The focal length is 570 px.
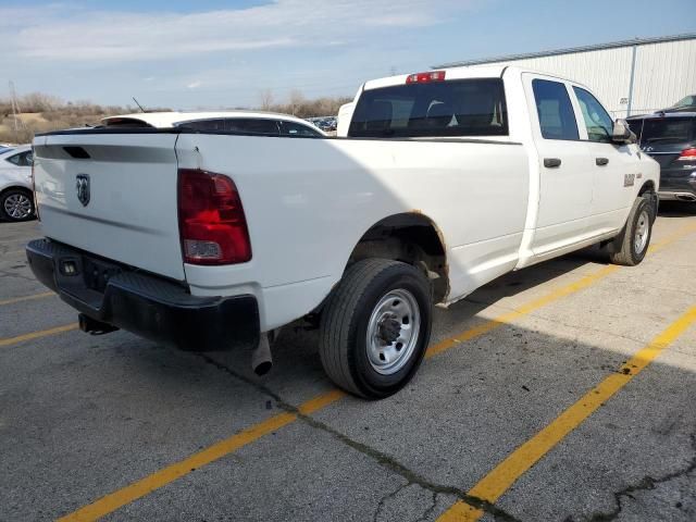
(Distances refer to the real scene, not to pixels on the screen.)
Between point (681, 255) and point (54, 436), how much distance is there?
7030 mm

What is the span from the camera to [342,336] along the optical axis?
302 centimetres

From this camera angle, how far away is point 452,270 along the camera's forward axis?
3740mm

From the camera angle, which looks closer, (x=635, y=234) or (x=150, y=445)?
(x=150, y=445)

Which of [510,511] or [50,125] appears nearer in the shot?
[510,511]

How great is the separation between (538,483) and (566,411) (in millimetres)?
750

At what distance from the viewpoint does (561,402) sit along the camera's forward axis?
3.32 meters

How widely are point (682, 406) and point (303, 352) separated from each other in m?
2.39

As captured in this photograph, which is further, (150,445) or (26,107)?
(26,107)

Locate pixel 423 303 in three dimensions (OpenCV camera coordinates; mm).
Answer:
(460, 262, 3461)

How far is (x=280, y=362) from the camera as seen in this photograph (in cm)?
395

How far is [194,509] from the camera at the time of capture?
246 centimetres

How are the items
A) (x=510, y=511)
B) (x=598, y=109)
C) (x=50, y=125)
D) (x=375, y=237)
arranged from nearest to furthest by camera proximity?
(x=510, y=511), (x=375, y=237), (x=598, y=109), (x=50, y=125)

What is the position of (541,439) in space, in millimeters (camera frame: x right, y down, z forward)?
(999, 926, 2941)

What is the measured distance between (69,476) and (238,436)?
0.82 m

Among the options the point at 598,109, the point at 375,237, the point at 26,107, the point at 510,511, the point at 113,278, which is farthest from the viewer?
the point at 26,107

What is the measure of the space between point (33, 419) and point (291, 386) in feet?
4.88

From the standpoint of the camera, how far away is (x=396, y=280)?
10.5 feet

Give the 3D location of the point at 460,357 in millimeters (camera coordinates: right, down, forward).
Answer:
(790, 676, 3990)

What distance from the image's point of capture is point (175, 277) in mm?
2645

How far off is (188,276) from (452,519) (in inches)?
60.7

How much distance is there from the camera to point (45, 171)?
139 inches

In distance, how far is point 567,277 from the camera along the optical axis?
20.0 feet
